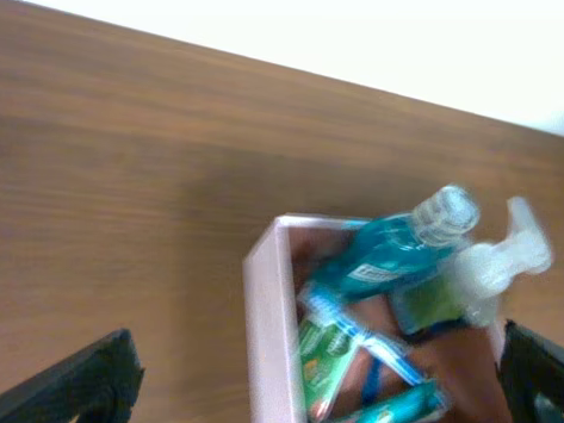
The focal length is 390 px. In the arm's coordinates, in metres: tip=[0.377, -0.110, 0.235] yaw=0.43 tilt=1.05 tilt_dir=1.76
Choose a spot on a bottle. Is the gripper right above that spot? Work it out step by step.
Bottle: at (402, 242)
Where the gripper would land: (193, 413)
Gap right in the image: about 0.107 m
Gap up in the image: about 0.102 m
Image right, in the arm's axes = (cos(yaw), sin(yaw)) = (cos(0.43), sin(0.43)) = (0.909, 0.417)
Image up, in the arm's axes = (-sin(yaw), cos(yaw)) = (-0.417, 0.909)
Move = gap right * image right + gap up * image up = 0.107 * (0.909, 0.417) + 0.102 * (-0.417, 0.909) = (0.055, 0.137) m
New position = tip + move = (0.377, -0.110) + (0.055, 0.137) = (0.432, 0.027) m
Distance to move = sqrt(0.055^2 + 0.137^2) = 0.148 m
Lined up (within 0.02 m)? 0.148 >= 0.02, so no
